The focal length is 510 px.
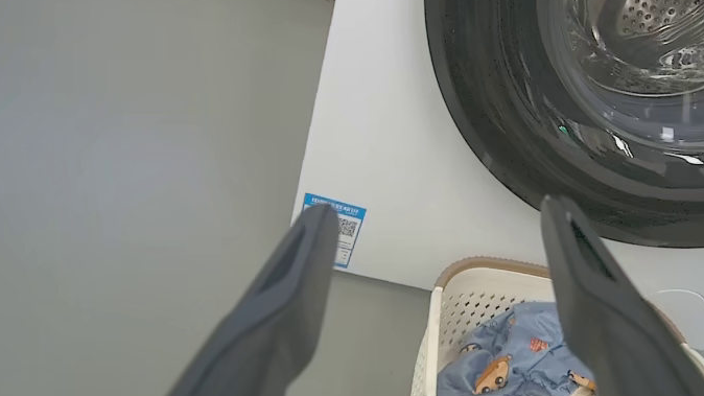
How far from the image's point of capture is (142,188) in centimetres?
65.2

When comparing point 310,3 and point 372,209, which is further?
point 310,3

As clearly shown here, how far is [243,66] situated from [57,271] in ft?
1.376

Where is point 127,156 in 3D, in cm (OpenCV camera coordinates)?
(-26.7, -5.3, 68.1)

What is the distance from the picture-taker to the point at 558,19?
1.216 feet

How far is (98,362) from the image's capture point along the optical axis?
514 millimetres

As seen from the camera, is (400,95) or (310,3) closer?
(400,95)

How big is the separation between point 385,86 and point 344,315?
0.275m

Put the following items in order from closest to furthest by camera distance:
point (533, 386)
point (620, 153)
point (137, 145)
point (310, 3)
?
point (620, 153)
point (533, 386)
point (137, 145)
point (310, 3)

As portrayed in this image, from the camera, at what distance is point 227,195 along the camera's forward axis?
66.9 cm

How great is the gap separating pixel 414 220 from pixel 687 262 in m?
0.303

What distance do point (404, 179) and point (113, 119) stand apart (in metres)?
0.429

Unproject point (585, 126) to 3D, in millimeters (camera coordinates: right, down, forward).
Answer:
(193, -57, 400)

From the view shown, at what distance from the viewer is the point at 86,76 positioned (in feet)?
2.504

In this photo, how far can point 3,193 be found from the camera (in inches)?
24.02

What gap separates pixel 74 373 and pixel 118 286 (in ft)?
0.283

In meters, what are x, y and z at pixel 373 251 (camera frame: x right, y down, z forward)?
(0.024, 0.057, 0.568)

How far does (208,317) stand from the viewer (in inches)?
22.03

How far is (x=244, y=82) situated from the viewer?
2.723 feet

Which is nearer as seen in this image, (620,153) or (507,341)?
(620,153)

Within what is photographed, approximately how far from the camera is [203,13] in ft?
3.048

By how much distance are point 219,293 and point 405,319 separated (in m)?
0.198

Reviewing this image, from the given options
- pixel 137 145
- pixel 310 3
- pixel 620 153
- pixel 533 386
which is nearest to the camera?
pixel 620 153
